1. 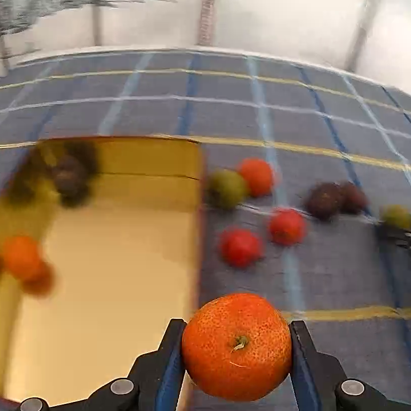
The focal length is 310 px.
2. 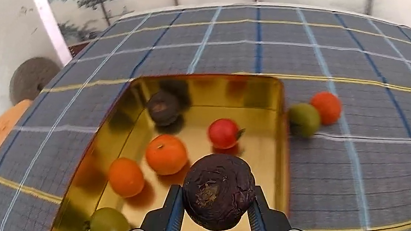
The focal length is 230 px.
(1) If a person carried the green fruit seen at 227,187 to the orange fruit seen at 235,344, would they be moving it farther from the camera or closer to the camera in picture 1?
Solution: Closer
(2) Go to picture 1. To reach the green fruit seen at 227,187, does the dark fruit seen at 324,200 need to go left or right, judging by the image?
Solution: Left
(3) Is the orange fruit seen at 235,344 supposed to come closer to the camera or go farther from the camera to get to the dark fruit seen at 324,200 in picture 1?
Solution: Farther
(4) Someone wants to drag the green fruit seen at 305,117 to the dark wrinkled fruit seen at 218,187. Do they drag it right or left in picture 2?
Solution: Left
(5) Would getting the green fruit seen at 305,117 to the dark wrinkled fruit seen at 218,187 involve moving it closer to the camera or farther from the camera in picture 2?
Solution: Closer
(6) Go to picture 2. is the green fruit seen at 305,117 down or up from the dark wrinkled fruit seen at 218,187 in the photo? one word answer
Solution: Up
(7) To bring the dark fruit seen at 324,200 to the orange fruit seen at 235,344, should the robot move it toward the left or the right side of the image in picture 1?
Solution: Left
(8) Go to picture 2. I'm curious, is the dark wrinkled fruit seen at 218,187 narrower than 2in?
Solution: Yes
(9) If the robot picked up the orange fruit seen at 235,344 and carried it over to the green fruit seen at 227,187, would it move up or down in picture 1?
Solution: Up
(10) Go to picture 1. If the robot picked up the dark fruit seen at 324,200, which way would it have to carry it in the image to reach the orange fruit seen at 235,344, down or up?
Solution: Down
